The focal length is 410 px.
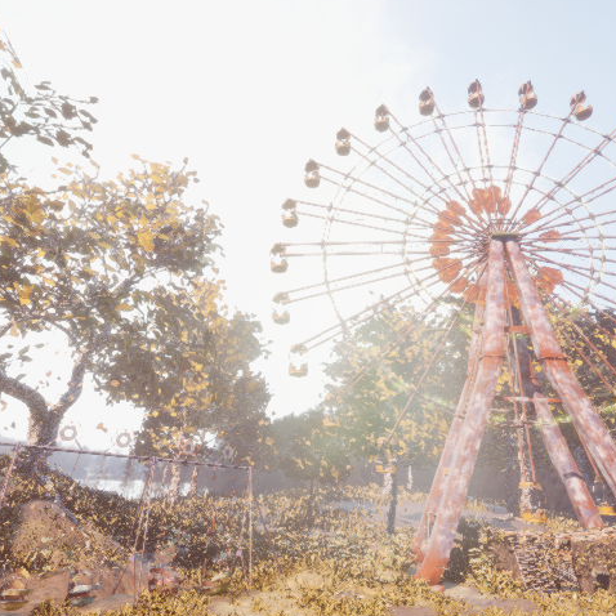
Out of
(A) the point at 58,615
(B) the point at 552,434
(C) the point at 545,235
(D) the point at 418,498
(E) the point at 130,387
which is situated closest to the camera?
(A) the point at 58,615

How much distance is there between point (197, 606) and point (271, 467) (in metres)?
42.8

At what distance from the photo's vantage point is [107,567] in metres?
22.7

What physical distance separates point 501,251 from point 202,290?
44.4 meters

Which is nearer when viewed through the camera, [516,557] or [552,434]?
[516,557]

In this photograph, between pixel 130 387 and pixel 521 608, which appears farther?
pixel 130 387

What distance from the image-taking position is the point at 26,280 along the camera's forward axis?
23.2m

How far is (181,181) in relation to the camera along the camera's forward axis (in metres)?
45.0

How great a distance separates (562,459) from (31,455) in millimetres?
41059

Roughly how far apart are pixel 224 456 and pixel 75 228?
20.1 meters

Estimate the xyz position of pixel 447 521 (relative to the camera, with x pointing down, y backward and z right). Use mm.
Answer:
(13781, -26209, 9059)

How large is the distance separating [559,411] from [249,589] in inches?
1833

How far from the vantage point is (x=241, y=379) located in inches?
2221

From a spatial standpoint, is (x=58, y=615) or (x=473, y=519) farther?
(x=473, y=519)

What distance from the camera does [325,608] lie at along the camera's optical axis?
1752 cm

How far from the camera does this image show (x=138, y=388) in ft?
176

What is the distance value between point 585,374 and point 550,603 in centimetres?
4297

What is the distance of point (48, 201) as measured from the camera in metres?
24.5

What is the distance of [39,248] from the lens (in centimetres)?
2889

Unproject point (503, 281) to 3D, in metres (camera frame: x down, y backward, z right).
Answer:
(-2.20, -34.42, 16.60)

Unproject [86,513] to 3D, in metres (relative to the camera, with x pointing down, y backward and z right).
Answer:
(13.53, -27.47, -14.46)

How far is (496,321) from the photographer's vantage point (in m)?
32.4

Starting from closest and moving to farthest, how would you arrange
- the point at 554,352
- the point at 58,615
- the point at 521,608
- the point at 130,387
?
the point at 58,615
the point at 521,608
the point at 554,352
the point at 130,387
